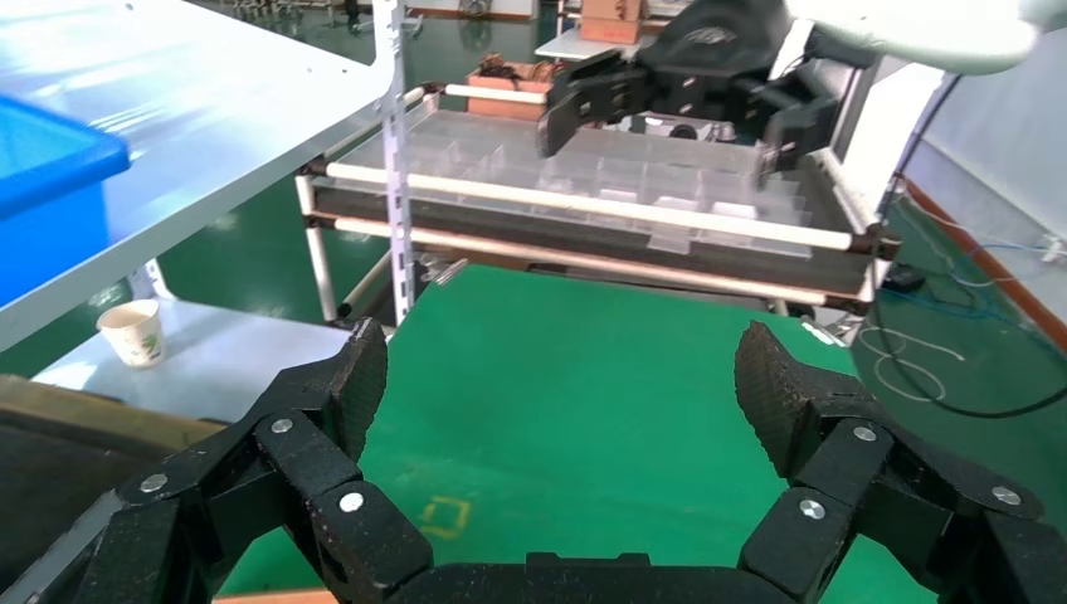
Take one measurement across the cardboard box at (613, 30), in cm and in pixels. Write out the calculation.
True size: about 39.0 cm
Edge pixels: (580, 27), (640, 33)
Size in the image = sqrt((640 - 580)^2 + (33 - 27)^2) = 60 px
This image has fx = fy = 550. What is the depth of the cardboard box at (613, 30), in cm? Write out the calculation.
Distance from the camera = focal length * true size / size in the image = 550 * 39.0 / 60 = 357.5 cm
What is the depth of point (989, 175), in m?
2.436
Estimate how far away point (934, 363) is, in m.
1.887
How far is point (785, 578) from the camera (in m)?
0.072
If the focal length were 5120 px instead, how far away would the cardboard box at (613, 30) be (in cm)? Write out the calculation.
Distance from the camera = focal length * true size / size in the image = 5120 * 39.0 / 60 = 3328.0 cm
